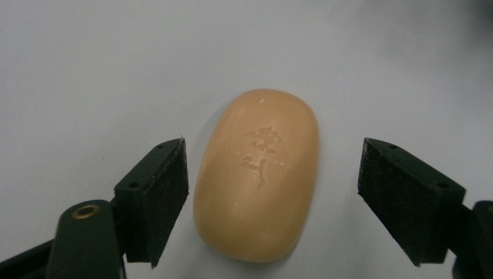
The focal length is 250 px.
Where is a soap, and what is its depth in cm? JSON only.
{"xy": [257, 174], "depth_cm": 12.0}
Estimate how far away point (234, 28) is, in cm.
19.3
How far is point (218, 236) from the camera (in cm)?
11.4
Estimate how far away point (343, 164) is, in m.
0.14
